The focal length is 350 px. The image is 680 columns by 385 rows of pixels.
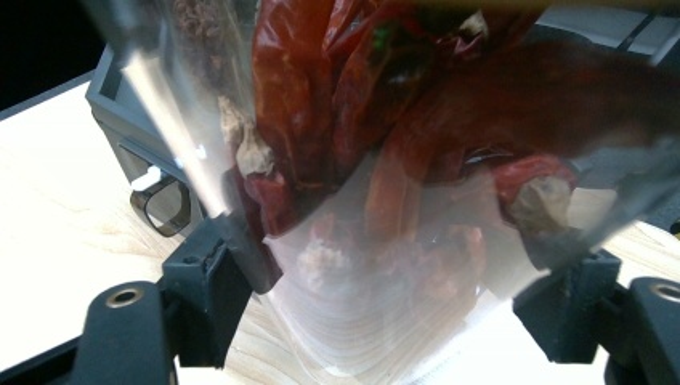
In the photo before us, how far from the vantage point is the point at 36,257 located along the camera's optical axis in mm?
333

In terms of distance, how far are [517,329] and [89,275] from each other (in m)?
0.40

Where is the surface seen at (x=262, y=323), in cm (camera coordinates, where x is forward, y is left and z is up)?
(30.6, 6.8, -11.5)

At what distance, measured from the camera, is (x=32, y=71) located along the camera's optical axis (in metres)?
1.24

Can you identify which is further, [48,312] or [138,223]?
[138,223]

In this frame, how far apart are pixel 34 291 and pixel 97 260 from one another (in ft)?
0.17

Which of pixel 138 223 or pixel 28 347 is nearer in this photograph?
pixel 28 347

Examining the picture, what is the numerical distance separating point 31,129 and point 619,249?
2.356 feet

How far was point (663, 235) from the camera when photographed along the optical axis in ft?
1.28

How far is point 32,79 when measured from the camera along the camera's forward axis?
1.27 m

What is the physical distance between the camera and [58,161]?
41.4 cm

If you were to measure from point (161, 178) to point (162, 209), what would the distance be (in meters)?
0.04

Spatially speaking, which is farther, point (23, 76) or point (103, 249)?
point (23, 76)

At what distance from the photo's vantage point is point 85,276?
0.32m

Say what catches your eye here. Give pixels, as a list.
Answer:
- jar [385, 161]

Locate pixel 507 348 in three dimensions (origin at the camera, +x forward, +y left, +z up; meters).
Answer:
(0.304, -0.148, -0.138)

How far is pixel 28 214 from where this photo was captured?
36.3 cm

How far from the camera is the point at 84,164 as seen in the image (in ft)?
1.35
